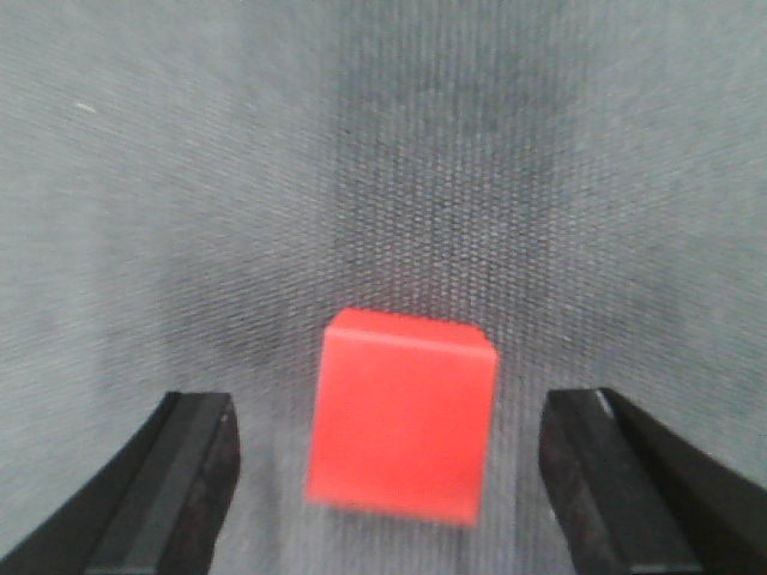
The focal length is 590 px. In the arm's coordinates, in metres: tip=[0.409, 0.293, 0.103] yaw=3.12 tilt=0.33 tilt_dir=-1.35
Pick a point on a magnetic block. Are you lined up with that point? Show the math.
Magnetic block: pixel (403, 407)
Where the gripper would land: (383, 415)
Gap right in the image ≈ 0.004 m
Gap up in the image ≈ 0.002 m
Image right, in the arm's axes = (cos(yaw), sin(yaw)) = (cos(3.12), sin(3.12)) = (-1.000, 0.022)
Image up, in the arm's axes = (-sin(yaw), cos(yaw)) = (-0.022, -1.000)
Move = gap right × image right + gap up × image up = 0.004 × (-1.000, 0.022) + 0.002 × (-0.022, -1.000) = (-0.004, -0.002) m
Target = tip + move = (0.409, 0.293) + (-0.004, -0.002) = (0.405, 0.291) m
Distance to move = √((-0.004)² + (-0.002)²) = 0.004 m
Lined up (within 0.02 m)? 0.004 < 0.02, so yes
